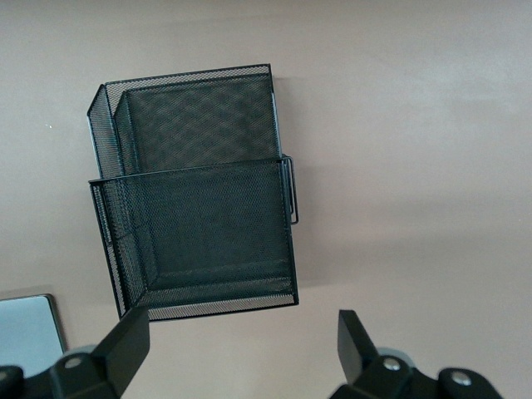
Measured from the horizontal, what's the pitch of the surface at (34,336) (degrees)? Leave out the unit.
1
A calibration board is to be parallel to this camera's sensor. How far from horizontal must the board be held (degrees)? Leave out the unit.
10
